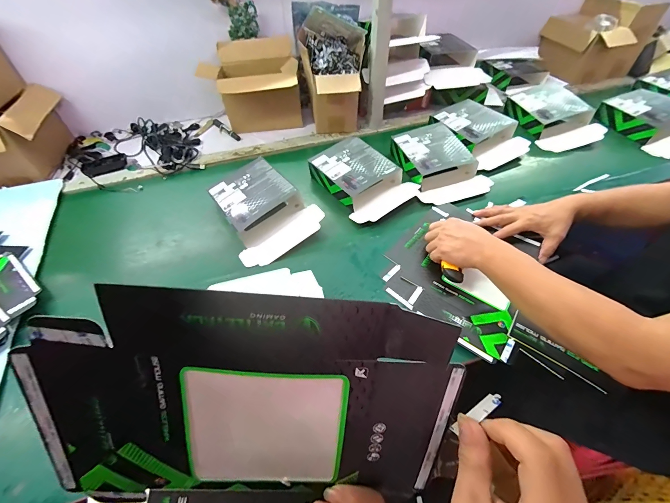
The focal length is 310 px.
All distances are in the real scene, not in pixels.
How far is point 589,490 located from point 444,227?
3.425 ft

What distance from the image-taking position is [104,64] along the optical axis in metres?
0.953

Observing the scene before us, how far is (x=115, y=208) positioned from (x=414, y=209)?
75.6cm

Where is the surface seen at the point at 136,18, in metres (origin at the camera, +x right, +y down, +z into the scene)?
(-0.537, -0.632, 0.834)

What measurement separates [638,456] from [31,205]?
1.376 m

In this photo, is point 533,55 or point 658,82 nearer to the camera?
point 658,82

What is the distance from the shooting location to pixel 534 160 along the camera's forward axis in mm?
885

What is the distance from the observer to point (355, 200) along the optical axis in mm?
756

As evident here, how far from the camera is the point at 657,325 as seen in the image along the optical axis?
37.9 centimetres

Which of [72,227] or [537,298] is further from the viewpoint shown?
[72,227]

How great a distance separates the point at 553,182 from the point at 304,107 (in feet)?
2.655

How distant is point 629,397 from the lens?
544 mm

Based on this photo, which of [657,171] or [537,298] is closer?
[537,298]

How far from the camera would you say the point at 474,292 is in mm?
590

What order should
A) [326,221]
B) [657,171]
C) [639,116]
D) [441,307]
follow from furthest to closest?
[639,116] > [657,171] > [326,221] > [441,307]

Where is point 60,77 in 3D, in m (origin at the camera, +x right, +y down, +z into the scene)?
(-0.838, -0.530, 0.938)

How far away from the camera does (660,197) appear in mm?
614

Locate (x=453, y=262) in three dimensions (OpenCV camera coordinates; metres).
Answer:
(0.220, 0.020, 0.571)

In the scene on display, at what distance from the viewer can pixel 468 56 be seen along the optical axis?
1012mm

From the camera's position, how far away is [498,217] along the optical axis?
68.4cm

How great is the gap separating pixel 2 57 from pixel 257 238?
2.762 ft

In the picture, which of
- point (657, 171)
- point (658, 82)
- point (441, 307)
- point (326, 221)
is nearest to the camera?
point (441, 307)

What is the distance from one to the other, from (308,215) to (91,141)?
801mm
